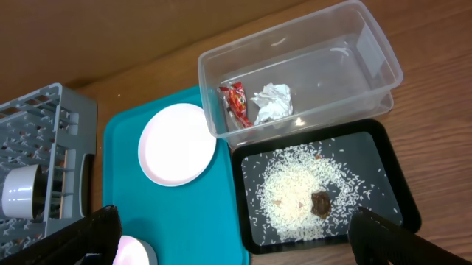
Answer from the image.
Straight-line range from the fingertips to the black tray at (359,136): 40.8 cm.
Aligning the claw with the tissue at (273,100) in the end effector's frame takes 7.2 cm right and 6.4 cm down.
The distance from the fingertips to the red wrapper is 43.3 cm.
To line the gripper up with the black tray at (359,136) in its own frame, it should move 22.5 cm right and 11.7 cm down.
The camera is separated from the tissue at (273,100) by 45.4 cm.
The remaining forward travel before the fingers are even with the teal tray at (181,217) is 29.1 cm.
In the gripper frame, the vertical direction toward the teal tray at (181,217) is down.
